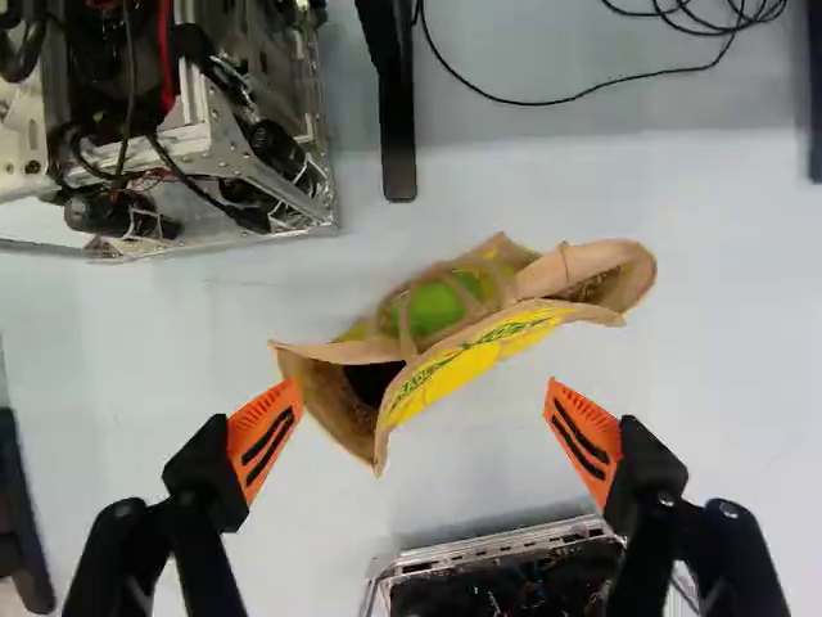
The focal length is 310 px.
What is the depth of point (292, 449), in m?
0.728
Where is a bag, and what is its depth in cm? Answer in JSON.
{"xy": [478, 307], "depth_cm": 41.6}
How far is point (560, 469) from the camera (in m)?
0.685
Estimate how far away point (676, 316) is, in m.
0.640
